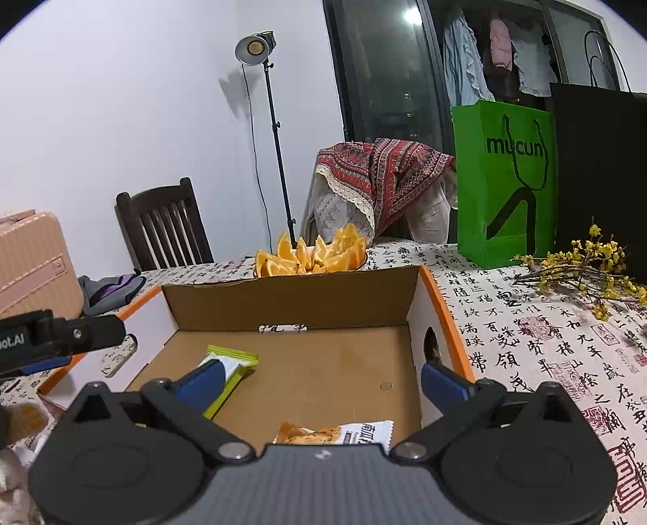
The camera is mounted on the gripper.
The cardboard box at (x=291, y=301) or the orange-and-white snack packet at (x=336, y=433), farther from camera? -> The cardboard box sits farther back.
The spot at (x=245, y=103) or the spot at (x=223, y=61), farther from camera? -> The spot at (x=245, y=103) sits farther back.
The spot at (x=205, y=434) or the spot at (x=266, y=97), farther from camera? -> The spot at (x=266, y=97) sits farther back.
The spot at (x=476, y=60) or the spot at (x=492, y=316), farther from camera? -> The spot at (x=476, y=60) sits farther back.
